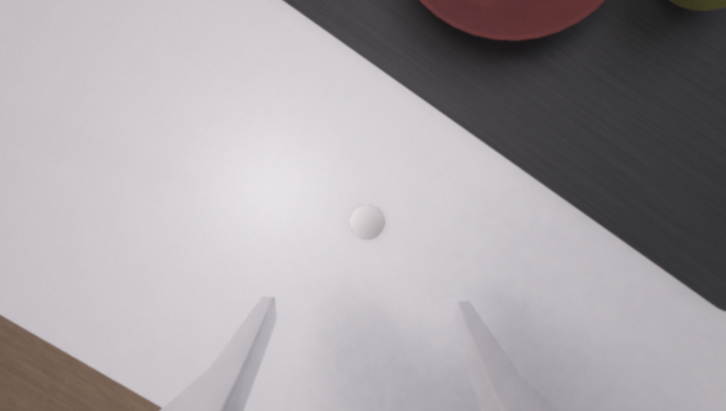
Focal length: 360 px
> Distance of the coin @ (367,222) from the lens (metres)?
0.238 metres
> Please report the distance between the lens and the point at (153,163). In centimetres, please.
24.9 centimetres
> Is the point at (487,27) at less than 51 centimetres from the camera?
yes
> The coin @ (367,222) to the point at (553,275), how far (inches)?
4.9 inches
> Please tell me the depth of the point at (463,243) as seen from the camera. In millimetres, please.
236 millimetres
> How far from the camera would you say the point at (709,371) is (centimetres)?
22.4 centimetres
